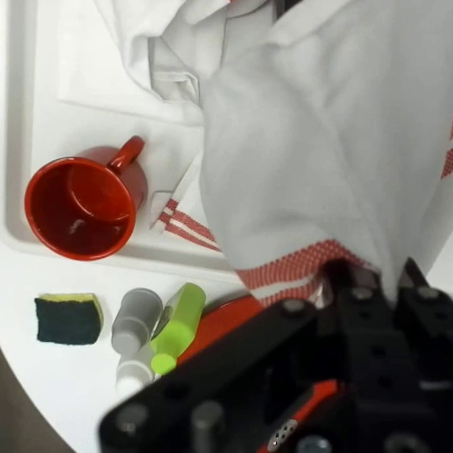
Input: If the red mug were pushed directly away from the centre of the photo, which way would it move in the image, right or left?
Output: left
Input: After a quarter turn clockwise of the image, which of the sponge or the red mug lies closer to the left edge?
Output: the sponge
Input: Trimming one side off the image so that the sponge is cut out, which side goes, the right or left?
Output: left
